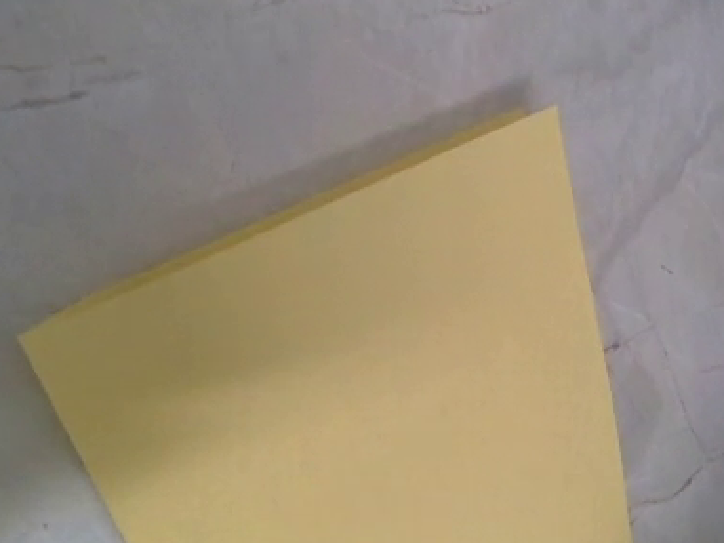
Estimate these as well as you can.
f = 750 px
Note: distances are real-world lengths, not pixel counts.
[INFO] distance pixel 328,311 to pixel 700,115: 10.7 cm
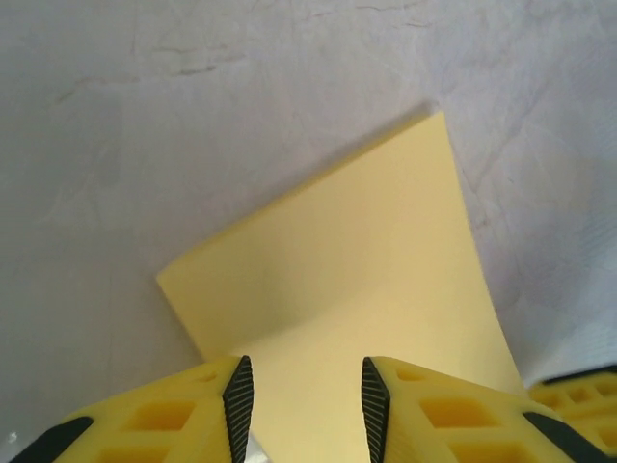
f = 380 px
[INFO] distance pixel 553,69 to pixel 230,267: 16.3 cm
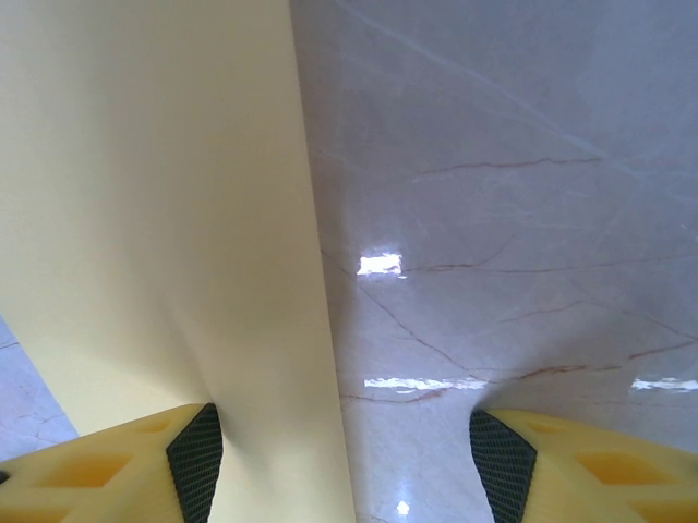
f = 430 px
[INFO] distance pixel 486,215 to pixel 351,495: 9.1 cm
